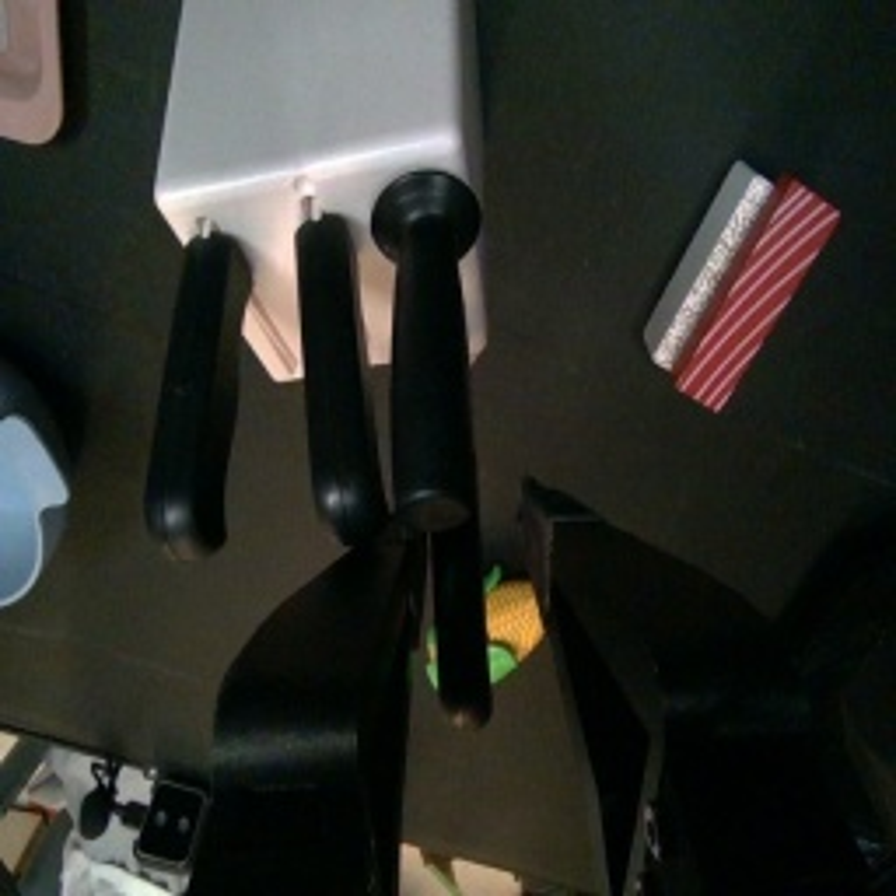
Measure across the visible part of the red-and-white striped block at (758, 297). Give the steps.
Physical size ~ 2.4 cm
Endpoints: (734, 284), (783, 311)
Size in pixels = sqrt((783 - 734)**2 + (311 - 284)**2) = 56 px
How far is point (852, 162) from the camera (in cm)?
23.0
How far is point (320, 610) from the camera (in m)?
0.09
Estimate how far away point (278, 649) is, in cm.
7.8
